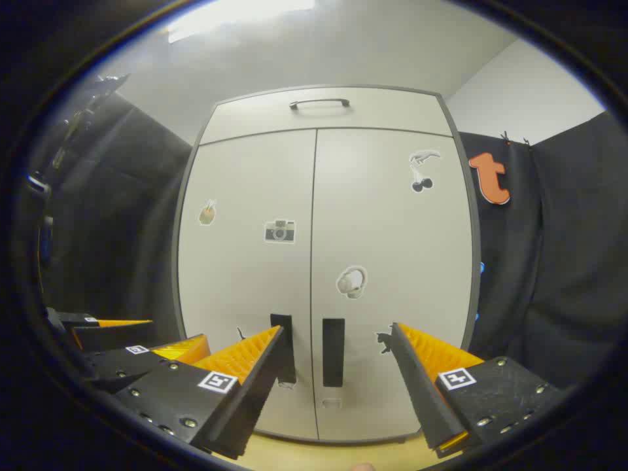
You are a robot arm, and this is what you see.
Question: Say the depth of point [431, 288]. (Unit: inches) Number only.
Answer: 9.5

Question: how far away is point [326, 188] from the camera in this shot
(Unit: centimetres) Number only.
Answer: 28.4

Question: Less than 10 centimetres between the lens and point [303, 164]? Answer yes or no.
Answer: no

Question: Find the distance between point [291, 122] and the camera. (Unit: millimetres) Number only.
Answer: 315

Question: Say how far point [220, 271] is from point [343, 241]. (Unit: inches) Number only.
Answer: 7.4

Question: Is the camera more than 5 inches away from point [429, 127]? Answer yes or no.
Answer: yes

